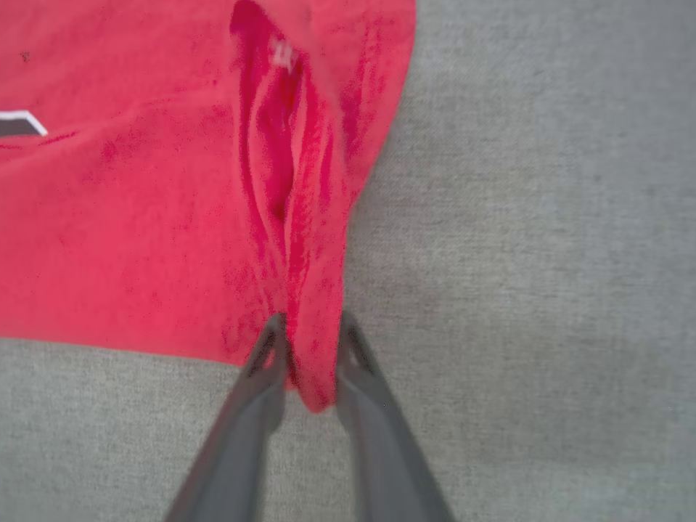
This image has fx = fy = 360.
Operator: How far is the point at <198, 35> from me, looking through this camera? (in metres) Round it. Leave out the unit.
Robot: 0.13
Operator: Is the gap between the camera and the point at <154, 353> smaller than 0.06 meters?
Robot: No
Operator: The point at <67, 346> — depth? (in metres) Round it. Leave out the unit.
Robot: 0.13
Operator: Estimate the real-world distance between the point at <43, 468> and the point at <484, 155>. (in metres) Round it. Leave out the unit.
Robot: 0.21
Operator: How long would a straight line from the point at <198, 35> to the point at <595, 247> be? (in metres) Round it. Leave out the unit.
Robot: 0.16
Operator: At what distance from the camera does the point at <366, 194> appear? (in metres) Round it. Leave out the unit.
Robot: 0.13
